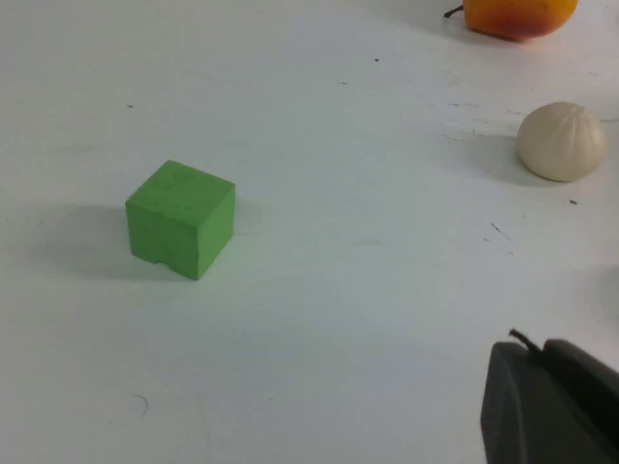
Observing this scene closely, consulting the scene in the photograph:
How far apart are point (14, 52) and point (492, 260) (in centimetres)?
31.6

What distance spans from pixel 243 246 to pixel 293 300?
0.130 ft

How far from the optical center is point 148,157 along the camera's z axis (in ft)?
1.04

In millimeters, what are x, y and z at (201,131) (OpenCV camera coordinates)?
(-63, -58, 340)

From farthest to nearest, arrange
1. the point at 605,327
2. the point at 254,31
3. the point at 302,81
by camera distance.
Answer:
the point at 254,31
the point at 302,81
the point at 605,327

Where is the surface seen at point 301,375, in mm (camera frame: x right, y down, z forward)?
(-3, 57, 231)

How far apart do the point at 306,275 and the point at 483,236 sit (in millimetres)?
103

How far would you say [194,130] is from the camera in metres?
0.34

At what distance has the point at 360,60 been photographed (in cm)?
43.4

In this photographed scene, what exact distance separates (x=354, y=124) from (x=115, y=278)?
18.6 centimetres

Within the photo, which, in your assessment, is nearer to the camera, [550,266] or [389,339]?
[389,339]

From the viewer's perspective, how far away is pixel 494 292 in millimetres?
281

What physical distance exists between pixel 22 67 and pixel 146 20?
104mm

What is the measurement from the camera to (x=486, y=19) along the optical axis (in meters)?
0.47

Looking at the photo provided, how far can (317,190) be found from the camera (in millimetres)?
318

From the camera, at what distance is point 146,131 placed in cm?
33.2

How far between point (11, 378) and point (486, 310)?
0.659ft

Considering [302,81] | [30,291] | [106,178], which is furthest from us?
[302,81]

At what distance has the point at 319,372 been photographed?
23.3cm

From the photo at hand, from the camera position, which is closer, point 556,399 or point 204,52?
point 556,399

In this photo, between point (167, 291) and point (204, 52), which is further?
point (204, 52)

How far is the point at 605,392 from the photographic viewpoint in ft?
0.32

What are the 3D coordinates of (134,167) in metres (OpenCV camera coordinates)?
(-0.092, -0.034, 0.308)
